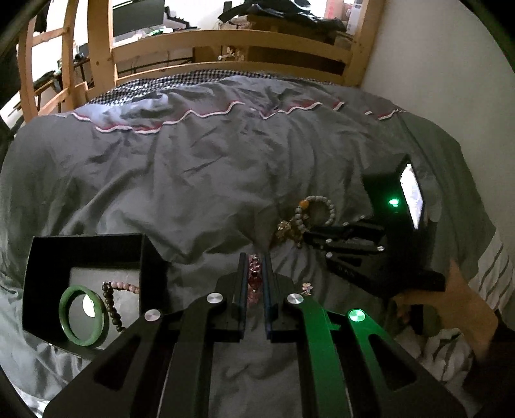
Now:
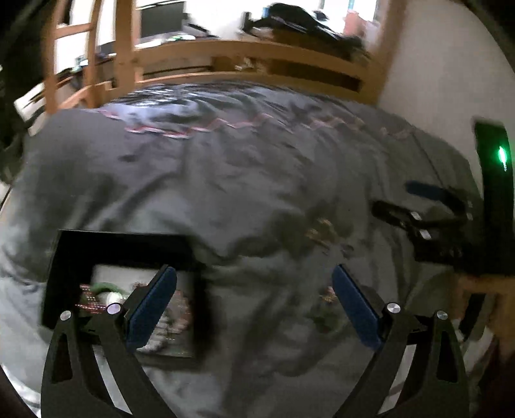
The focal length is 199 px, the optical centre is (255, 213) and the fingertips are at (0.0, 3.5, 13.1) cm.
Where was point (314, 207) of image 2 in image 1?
[284, 196]
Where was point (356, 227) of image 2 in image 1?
[331, 215]
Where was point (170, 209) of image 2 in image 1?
[136, 207]
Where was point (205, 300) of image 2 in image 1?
[168, 301]
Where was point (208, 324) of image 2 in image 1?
[165, 326]
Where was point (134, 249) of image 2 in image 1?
[99, 251]
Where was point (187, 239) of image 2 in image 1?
[147, 237]
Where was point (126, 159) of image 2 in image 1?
[96, 160]
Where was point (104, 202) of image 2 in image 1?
[76, 205]
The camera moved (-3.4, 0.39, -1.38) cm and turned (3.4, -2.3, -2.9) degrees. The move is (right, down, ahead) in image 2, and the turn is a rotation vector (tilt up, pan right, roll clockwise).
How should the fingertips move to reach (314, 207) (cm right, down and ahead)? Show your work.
Same point in image 1: (284, 196)
Lens distortion: too large to triangulate
Depth: about 28.0 cm
Right of the camera: about 8.6 cm
Down from the camera: about -0.9 cm
Offset = (right, down, depth) - fingertips = (8.6, -0.9, 28.0) - (0.0, 3.5, 13.1) = (8.6, -4.4, 14.9) cm
Between the fingers? no
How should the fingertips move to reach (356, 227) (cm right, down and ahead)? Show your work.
Same point in image 1: (331, 215)
Lens distortion: too large to triangulate
Depth: about 28.5 cm
Right of the camera: about 15.9 cm
Down from the camera: about 2.1 cm
Offset = (right, down, depth) - fingertips = (15.9, 2.1, 28.5) - (0.0, 3.5, 13.1) = (15.9, -1.4, 15.4) cm
Between the fingers? no
